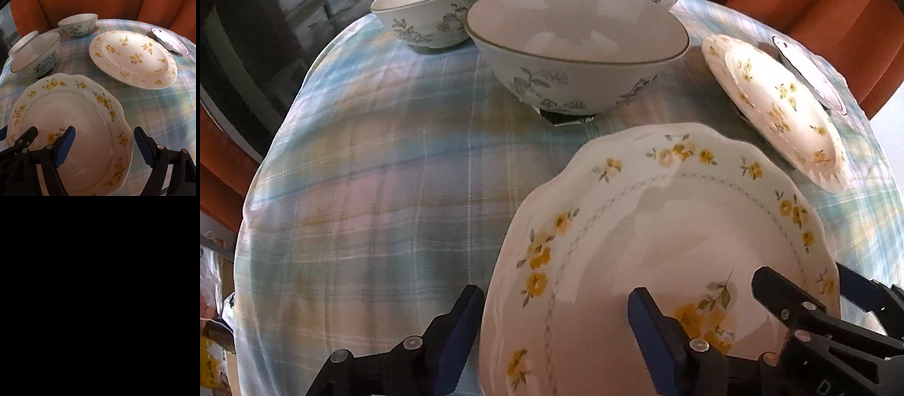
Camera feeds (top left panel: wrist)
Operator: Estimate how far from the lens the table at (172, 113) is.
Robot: about 0.134 m
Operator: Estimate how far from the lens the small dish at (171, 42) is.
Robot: about 0.245 m
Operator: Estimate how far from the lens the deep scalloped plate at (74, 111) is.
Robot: about 0.135 m
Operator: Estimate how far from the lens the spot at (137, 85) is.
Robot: about 0.123 m
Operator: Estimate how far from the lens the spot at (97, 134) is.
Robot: about 0.118 m
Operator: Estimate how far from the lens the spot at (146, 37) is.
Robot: about 0.195 m
